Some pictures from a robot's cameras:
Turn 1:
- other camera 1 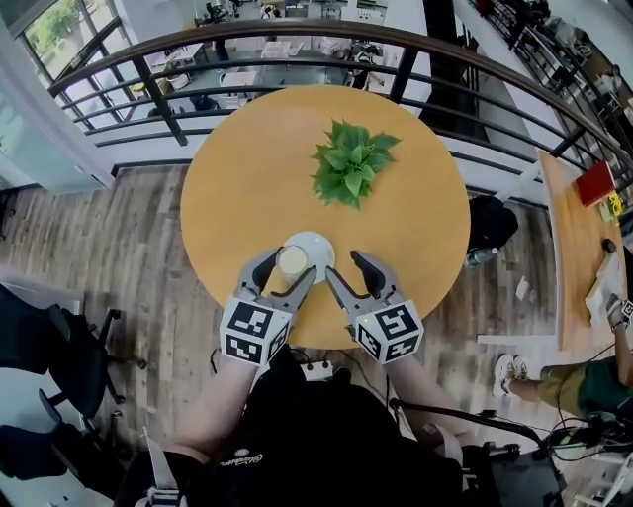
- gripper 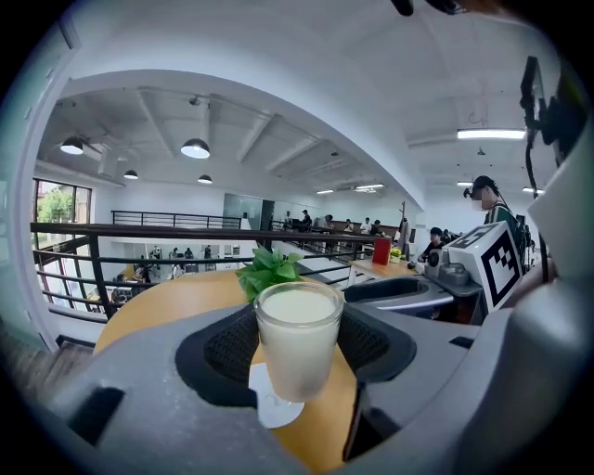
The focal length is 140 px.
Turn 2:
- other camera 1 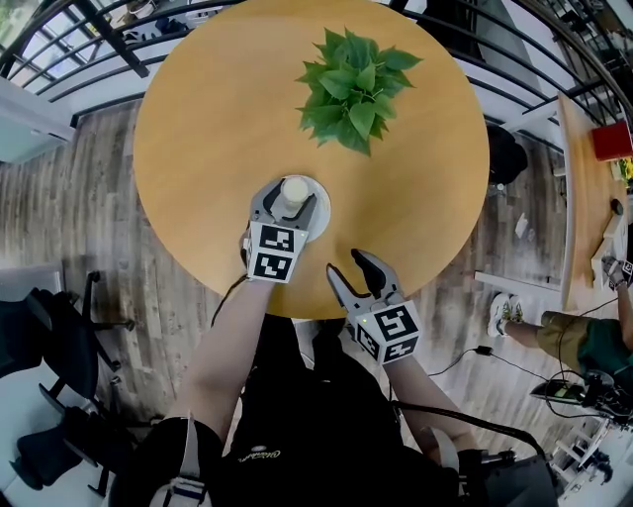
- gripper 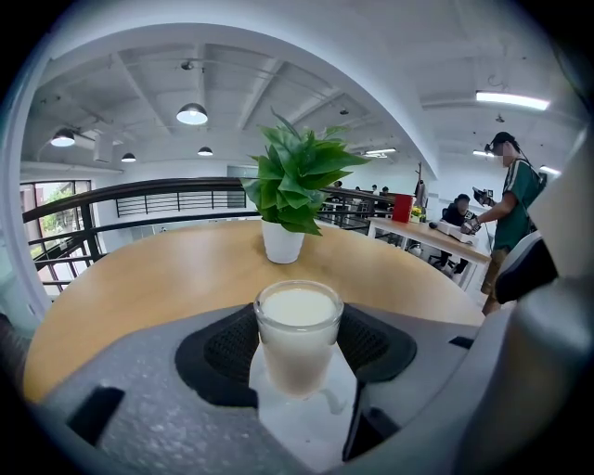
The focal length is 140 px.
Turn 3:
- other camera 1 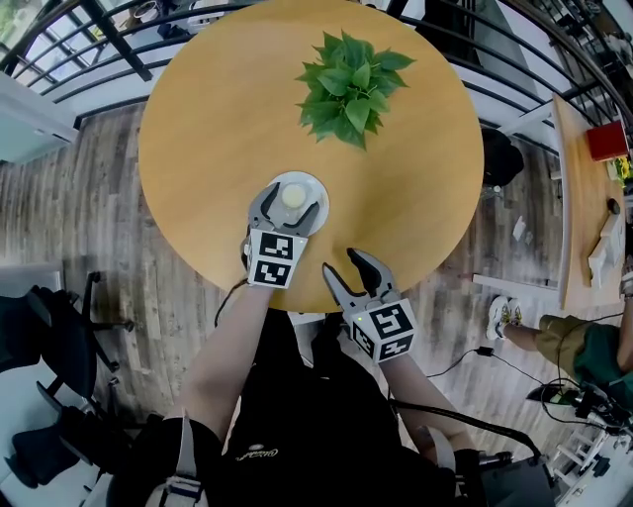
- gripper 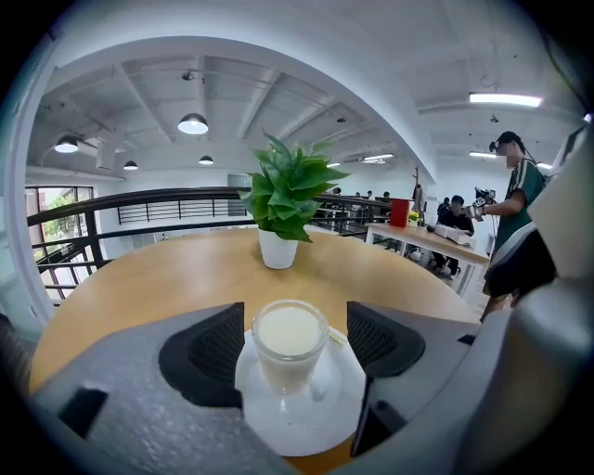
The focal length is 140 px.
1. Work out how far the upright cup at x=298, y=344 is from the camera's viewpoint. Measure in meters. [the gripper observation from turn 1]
0.07
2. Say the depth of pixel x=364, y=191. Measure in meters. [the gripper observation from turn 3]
5.72
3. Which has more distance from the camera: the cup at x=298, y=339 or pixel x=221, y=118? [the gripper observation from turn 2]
pixel x=221, y=118
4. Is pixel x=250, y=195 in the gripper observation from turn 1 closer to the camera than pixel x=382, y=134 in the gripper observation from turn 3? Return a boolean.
False
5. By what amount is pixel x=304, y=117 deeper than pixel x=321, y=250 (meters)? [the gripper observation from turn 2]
3.33
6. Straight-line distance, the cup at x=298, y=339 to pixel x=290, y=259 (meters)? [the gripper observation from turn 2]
0.25
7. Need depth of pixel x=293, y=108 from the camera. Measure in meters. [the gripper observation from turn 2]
3.44
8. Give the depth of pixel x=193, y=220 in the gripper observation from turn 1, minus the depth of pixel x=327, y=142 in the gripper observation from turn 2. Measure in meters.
4.99
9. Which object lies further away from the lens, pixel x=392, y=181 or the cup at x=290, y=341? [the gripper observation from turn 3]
pixel x=392, y=181
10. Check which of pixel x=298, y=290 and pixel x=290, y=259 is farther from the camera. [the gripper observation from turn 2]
pixel x=290, y=259
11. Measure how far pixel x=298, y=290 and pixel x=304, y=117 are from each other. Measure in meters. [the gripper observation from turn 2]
5.34
